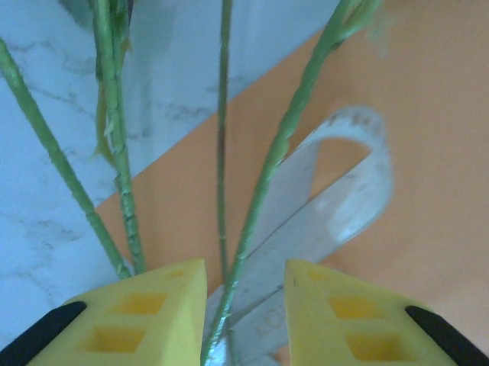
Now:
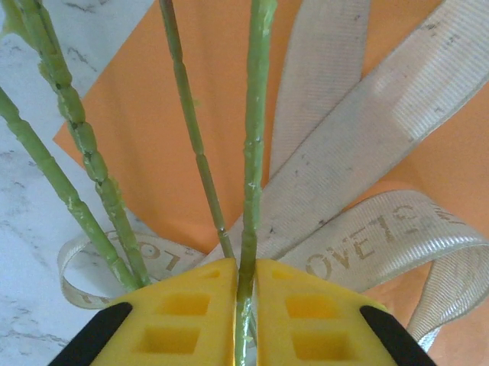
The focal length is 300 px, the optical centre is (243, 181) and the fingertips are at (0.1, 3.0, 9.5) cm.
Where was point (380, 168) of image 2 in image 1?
[318, 255]
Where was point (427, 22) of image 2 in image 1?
[348, 174]
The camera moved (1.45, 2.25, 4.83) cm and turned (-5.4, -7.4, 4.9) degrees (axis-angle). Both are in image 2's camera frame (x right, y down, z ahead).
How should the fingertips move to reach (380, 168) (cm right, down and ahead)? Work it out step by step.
Same point in image 1: (318, 255)
Lens distortion: small
Without the rotation = (318, 255) rotated by (5.4, 7.4, -4.9) degrees = (364, 220)
Parallax in y = 220 - 168 = 52 px
Pixels from centre = 220 - 181 = 39 px
Depth = (focal length * move down - pixels from centre * move ahead) / parallax = (300 * 2.25 - 39 * 4.83) / 52 = (675 - 188.37) / 52 = 486.63 / 52 = 9.4 cm
Right of the camera = (x - centre x) * depth / focal length = (380 - 243) * 9.4 / 300 = 4.3 cm
Down from the camera = (y - centre y) * depth / focal length = (168 - 181) * 9.4 / 300 = -0.4 cm
Offset = (right, down, depth) - fingertips = (4.3, -0.4, 9.4) - (0.1, 3.0, 9.5) = (4.2, -3.4, -0.1) cm
If I closed now, would that point be between the fingertips? no
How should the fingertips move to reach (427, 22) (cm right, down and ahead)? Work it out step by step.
Same point in image 1: (348, 174)
Lens distortion: small
Without the rotation = (348, 174) rotated by (5.4, 7.4, -4.9) degrees = (393, 133)
Parallax in y = 133 - 22 = 111 px
Pixels from centre = 133 - 181 = -48 px
Depth = (focal length * move down - pixels from centre * move ahead) / parallax = (300 * 2.25 - (-48) * 4.83) / 111 = (675 - (-231.84)) / 111 = 906.84 / 111 = 8.2 cm
Right of the camera = (x - centre x) * depth / focal length = (427 - 243) * 8.2 / 300 = 5.0 cm
Down from the camera = (y - centre y) * depth / focal length = (22 - 181) * 8.2 / 300 = -4.3 cm
Offset = (right, down, depth) - fingertips = (5.0, -4.3, 8.2) - (0.1, 3.0, 9.5) = (4.9, -7.3, -1.3) cm
If I closed now, would that point be between the fingertips? no
